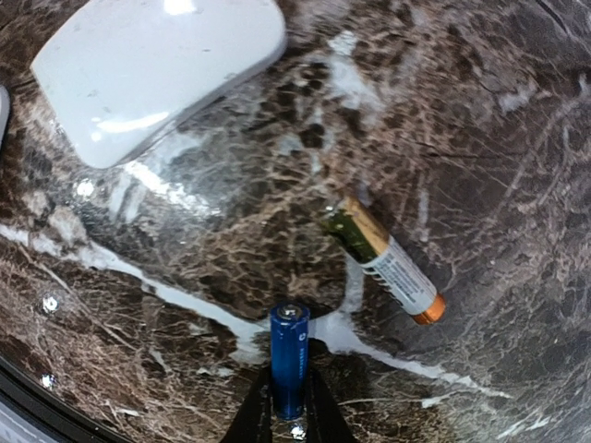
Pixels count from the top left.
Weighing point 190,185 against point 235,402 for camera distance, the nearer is point 190,185.
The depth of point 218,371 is 9 centimeters.
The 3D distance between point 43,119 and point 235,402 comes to 11 centimeters.
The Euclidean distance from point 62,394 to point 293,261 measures 13 centimeters.
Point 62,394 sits 11 centimeters from the camera.
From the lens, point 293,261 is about 8 centimeters away.
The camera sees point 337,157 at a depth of 7 centimeters.
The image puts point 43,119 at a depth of 7 centimeters.
